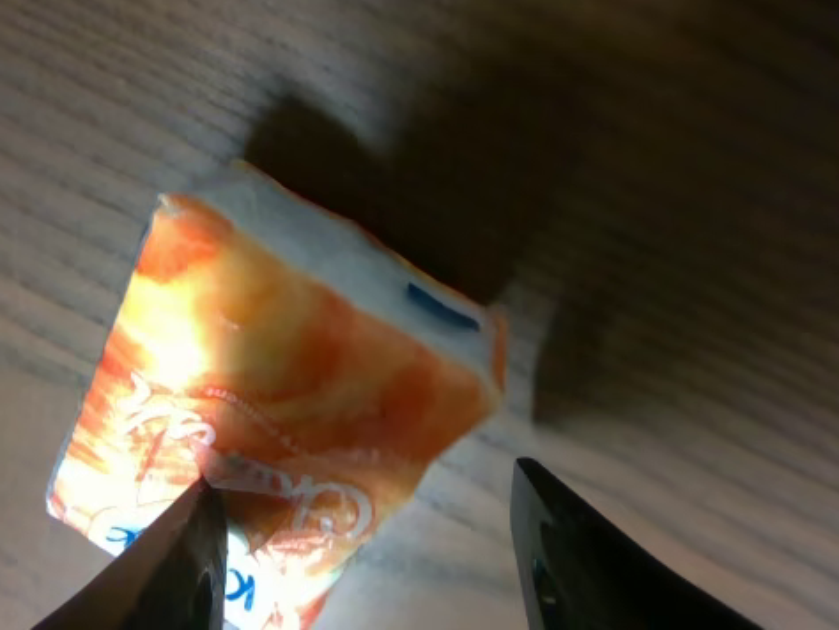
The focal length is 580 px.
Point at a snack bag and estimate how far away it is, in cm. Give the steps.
Location: (300, 367)
Edges: (115, 320), (410, 493)
Size in the image = √((410 - 115)² + (493 - 320)²) = 342 px
Real size ≈ 4.8 cm
Distance from the camera = focal length · real size / size in the image = 580 · 4.8 / 342 = 8.1 cm
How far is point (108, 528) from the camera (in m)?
0.10
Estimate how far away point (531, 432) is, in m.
0.11
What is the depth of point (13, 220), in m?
0.11
